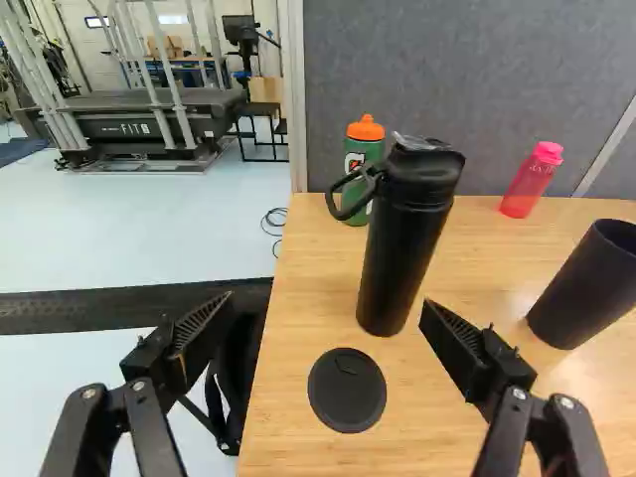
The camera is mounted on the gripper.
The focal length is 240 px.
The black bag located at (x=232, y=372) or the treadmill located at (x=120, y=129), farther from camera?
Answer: The treadmill
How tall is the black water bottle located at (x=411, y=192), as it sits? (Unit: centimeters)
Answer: Approximately 24.7 cm
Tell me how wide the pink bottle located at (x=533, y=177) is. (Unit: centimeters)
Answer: Approximately 6.9 cm
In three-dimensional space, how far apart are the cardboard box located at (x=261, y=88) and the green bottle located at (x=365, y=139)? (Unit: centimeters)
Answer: Approximately 432.3 cm
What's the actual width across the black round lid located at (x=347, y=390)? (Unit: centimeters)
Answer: Approximately 9.0 cm
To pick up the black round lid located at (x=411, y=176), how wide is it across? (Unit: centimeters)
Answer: Approximately 5.8 cm
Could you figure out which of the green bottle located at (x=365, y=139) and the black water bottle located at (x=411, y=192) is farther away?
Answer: The green bottle
